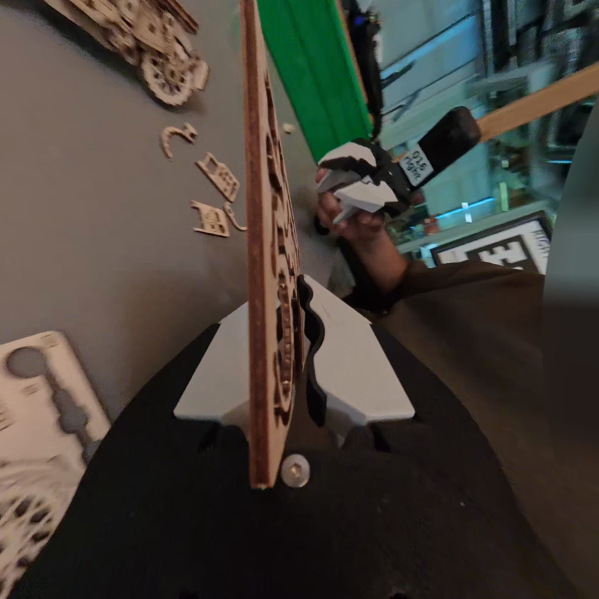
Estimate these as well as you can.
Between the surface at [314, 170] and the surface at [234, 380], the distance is 18.3 inches.
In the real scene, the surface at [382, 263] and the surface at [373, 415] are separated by 16.5 inches, point to point.
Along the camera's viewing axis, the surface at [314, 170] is 18.0 inches out.
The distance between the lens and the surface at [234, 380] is 2.9 inches.
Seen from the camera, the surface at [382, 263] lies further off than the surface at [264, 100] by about 15.2 inches.
